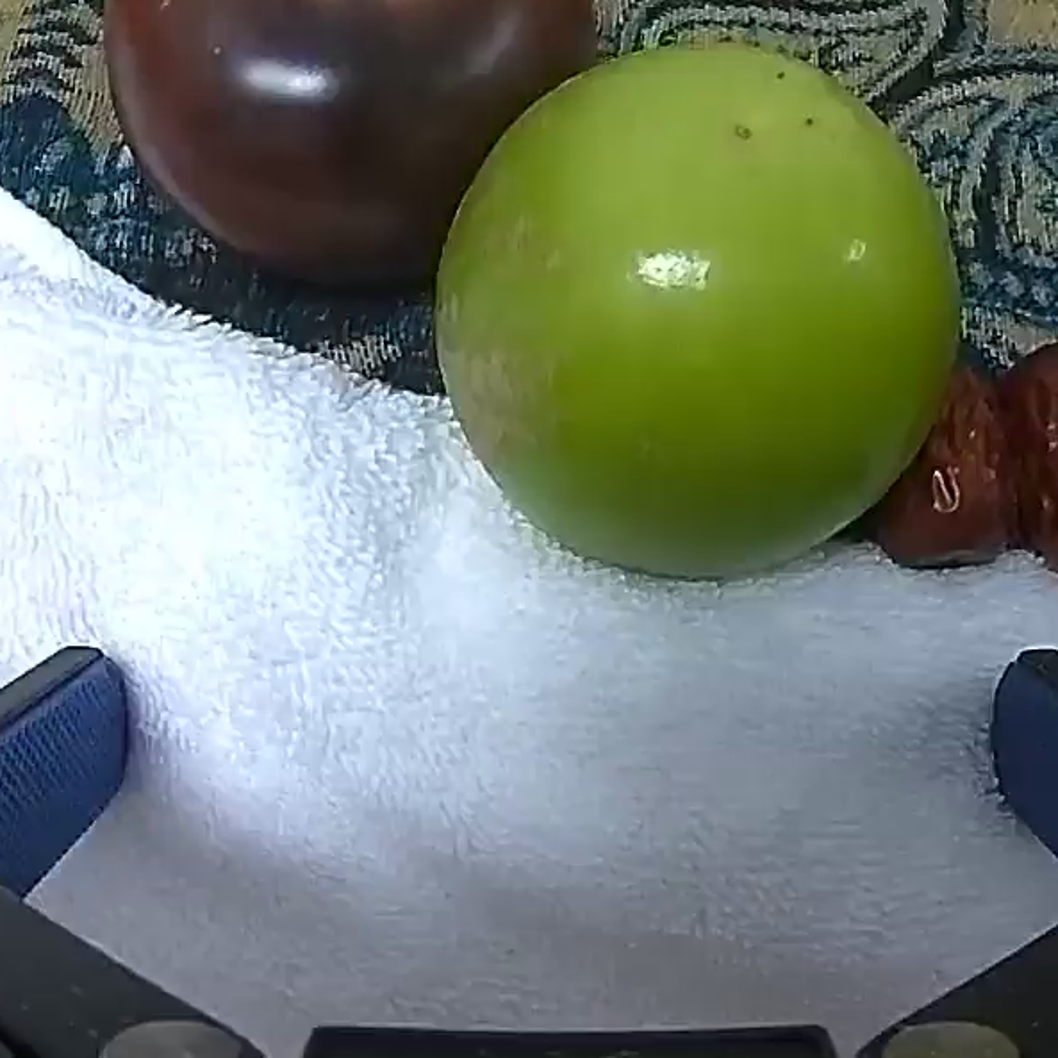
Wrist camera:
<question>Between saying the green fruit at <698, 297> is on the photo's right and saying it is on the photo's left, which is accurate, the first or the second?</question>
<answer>The first</answer>
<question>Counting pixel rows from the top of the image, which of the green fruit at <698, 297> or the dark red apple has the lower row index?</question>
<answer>The dark red apple</answer>
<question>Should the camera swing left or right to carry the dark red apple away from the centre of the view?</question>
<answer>Right</answer>
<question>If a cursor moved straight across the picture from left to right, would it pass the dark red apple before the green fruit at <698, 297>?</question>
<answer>Yes</answer>
